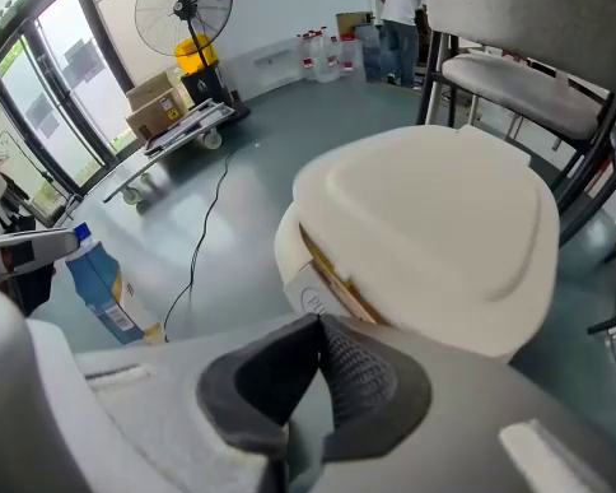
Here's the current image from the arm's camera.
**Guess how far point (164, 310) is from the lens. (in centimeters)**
63.4 cm

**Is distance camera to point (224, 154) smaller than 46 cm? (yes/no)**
No

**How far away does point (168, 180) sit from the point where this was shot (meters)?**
1.155 m

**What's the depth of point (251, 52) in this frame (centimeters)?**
141.7 cm

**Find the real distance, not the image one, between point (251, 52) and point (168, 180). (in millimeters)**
1644 mm

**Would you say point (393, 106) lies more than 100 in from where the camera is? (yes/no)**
No

